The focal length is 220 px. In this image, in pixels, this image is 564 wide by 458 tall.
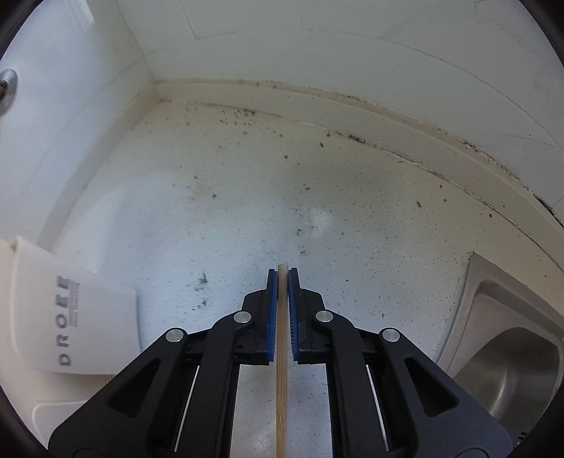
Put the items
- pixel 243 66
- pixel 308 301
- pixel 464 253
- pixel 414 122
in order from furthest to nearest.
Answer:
pixel 243 66 → pixel 414 122 → pixel 464 253 → pixel 308 301

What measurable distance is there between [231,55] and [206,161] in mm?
134

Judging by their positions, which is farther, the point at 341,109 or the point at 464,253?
the point at 341,109

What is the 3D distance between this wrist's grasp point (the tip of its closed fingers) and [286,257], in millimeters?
26

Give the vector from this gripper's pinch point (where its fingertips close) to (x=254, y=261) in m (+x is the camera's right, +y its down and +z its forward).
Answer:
(-0.020, -0.008, 0.025)

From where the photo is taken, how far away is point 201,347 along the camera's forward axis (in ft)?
0.216

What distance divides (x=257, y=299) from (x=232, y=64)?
255mm

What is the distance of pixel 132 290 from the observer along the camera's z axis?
5.95 inches

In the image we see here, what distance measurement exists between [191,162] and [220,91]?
120 millimetres

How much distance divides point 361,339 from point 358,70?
0.654 ft

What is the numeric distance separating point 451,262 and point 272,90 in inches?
9.50

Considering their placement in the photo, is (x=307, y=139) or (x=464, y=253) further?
(x=307, y=139)

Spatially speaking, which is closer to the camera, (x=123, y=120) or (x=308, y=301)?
(x=308, y=301)

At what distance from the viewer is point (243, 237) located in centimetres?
16.3

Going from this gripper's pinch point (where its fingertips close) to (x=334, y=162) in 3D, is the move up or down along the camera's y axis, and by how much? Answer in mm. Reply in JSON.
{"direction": "up", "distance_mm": 89}

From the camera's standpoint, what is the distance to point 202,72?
9.13 inches

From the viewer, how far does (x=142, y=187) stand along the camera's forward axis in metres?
0.207

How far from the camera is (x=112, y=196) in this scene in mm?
212

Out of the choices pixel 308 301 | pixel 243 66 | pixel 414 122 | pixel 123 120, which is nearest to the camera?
pixel 308 301

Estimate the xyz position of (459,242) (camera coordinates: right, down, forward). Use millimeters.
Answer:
(147, 16, 134)

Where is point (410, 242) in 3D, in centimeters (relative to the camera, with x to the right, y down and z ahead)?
(9.8, 1.5, 14.2)

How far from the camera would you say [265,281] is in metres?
0.147

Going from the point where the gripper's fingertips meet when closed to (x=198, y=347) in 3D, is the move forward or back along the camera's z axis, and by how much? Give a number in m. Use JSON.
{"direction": "back", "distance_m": 0.064}

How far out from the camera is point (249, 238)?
162mm

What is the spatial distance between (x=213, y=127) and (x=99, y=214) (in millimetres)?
186

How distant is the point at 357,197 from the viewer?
0.539 ft

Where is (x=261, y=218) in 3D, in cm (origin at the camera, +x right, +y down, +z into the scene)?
(-1.5, -0.4, 16.8)
